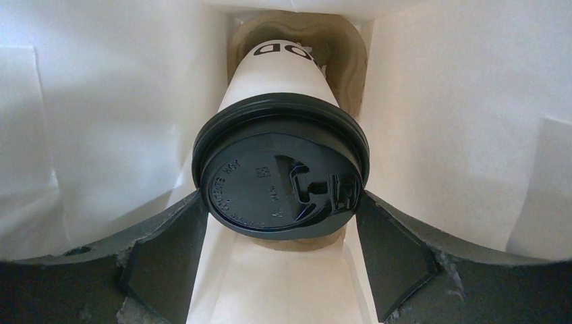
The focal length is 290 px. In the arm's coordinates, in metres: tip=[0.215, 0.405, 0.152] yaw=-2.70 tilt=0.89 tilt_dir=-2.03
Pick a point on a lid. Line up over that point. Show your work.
Lid: at (280, 165)
Where the gripper would land: (281, 195)
Gap right in the picture ~ -0.010 m
Gap up in the picture ~ 0.023 m
Picture right, in the arm's axes = (cos(yaw), sin(yaw)) = (cos(-2.70), sin(-2.70)) = (-0.904, -0.427)
Picture up, in the arm's axes = (-sin(yaw), cos(yaw)) = (0.427, -0.904)
Move = gap right * picture right + gap up * picture up = -0.010 * (-0.904, -0.427) + 0.023 * (0.427, -0.904) = (0.019, -0.017) m
New position = tip + move = (0.215, 0.405) + (0.019, -0.017) = (0.234, 0.388) m
Distance to move = sqrt(0.019**2 + (-0.017)**2) = 0.025 m
Already lined up (within 0.02 m)? 0.025 >= 0.02, so no
